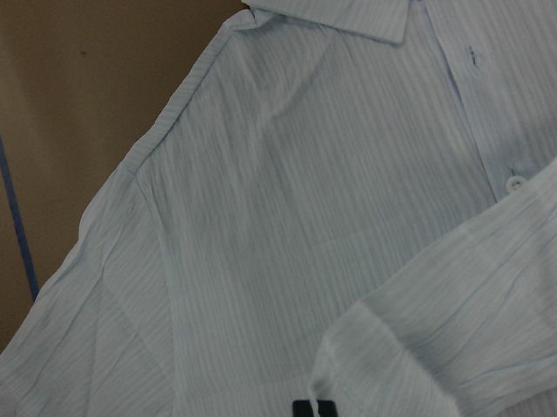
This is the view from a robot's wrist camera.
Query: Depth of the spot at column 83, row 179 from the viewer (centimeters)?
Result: 34.5 centimeters
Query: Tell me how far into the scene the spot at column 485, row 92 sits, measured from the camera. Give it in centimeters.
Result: 24.3 centimeters
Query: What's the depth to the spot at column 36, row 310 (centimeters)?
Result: 35.9 centimeters
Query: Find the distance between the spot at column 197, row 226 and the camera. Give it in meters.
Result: 0.308 meters
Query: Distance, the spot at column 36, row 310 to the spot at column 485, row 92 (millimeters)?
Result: 395 millimeters
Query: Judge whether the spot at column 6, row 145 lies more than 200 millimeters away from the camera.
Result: yes
